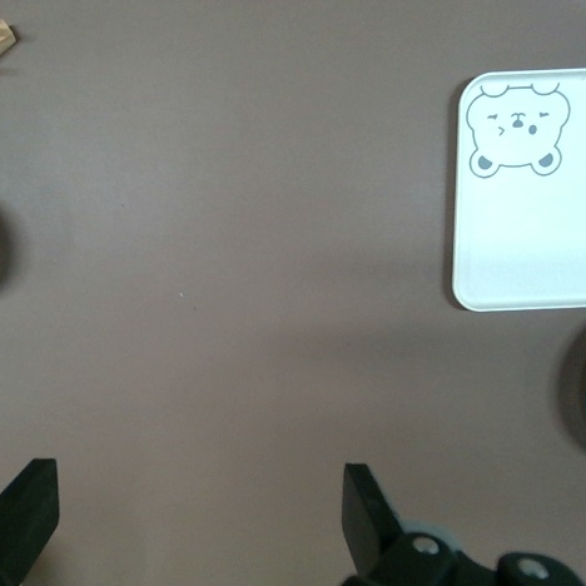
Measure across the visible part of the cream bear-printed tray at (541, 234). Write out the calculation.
True span ≈ 26.5 cm
Edges: (540, 71), (540, 307)
Span in pixels = 307 - 71 = 236 px
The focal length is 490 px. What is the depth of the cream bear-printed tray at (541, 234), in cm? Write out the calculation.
Distance from the camera = focal length * true span / span in pixels = 490 * 26.5 / 236 = 55.0 cm
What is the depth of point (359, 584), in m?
0.086
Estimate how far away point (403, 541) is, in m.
0.109
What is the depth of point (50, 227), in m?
0.569
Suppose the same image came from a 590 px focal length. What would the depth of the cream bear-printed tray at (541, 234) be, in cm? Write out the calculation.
Distance from the camera = focal length * true span / span in pixels = 590 * 26.5 / 236 = 66.2 cm
